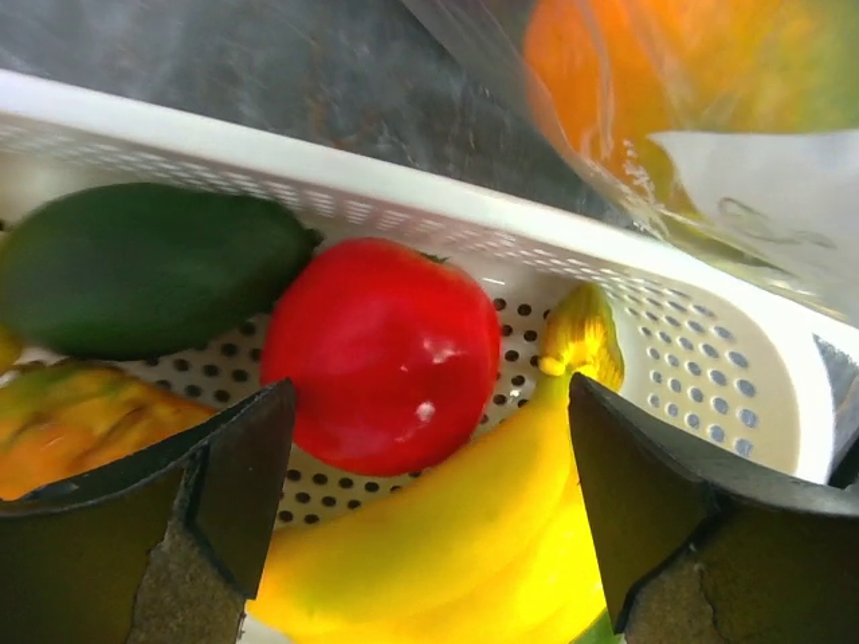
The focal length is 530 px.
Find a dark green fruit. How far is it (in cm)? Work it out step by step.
Position in the image: (129, 271)
Edges: (160, 185), (160, 354)
Span in the image = 354 − 185 = 169 px
Physical span ≈ 5.5 cm
Depth = focal length × physical span ÷ span in the image = 530 × 5.5 ÷ 169 = 17.2 cm
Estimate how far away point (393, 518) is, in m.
0.16
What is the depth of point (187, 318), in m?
0.17
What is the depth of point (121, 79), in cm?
19.5
